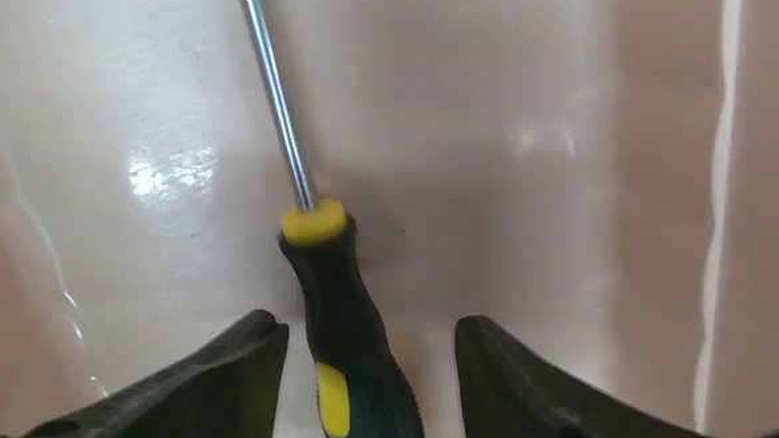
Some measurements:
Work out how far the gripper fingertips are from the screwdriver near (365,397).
1.8cm
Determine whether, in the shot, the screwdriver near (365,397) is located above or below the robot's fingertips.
below
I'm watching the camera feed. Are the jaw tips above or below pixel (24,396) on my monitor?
above
